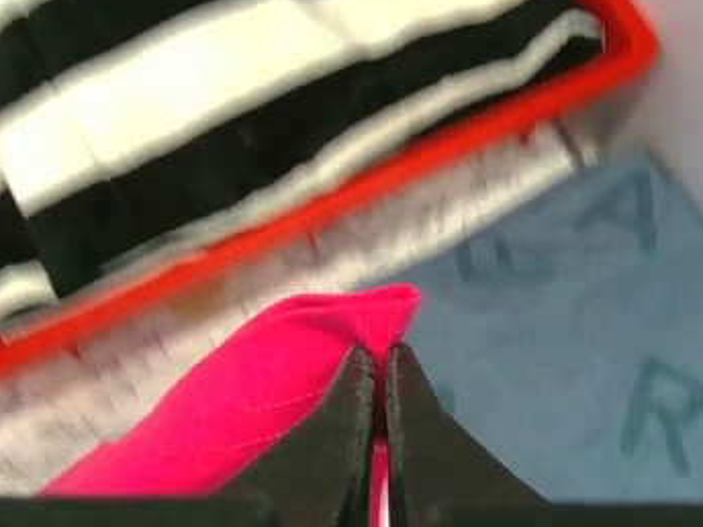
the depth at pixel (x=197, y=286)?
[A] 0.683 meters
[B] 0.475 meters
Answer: [B] 0.475 meters
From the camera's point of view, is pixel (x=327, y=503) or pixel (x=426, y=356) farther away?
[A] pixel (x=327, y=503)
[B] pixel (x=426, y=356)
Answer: [B] pixel (x=426, y=356)
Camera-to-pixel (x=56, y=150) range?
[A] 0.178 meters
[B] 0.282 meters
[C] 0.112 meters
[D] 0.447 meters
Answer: [D] 0.447 meters
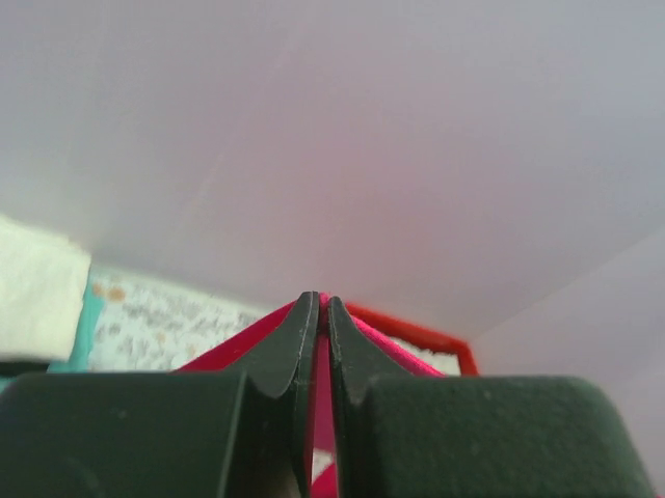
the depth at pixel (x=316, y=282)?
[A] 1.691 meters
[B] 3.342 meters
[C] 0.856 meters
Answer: [C] 0.856 meters
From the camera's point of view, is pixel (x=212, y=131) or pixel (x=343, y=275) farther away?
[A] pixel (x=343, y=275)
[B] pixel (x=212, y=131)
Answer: [A] pixel (x=343, y=275)
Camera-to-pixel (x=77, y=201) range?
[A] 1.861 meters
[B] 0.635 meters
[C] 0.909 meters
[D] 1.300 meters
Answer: [B] 0.635 meters
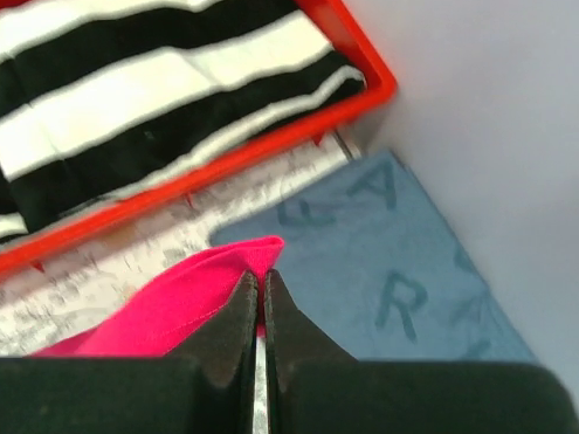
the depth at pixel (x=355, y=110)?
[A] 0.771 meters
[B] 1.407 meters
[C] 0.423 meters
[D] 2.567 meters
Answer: [C] 0.423 meters
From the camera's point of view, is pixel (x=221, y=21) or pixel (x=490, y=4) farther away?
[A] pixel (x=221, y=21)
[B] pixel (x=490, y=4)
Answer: [A] pixel (x=221, y=21)
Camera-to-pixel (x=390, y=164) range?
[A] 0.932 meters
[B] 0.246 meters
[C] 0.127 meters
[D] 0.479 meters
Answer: [D] 0.479 meters
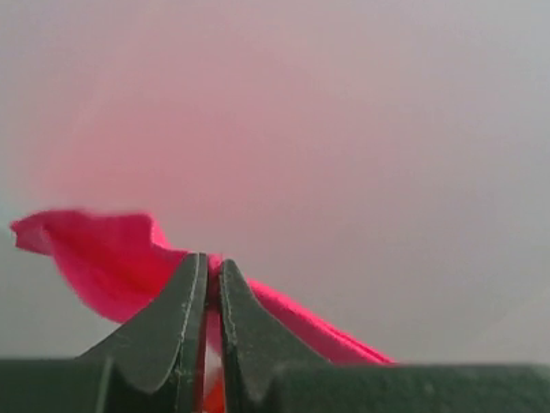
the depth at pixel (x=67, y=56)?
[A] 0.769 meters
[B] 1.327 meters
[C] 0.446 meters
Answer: [C] 0.446 meters
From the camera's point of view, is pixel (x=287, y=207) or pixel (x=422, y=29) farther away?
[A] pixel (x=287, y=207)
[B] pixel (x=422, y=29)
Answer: [A] pixel (x=287, y=207)
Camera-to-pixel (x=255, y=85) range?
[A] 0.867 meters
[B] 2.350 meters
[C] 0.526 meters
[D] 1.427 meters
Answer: [C] 0.526 meters
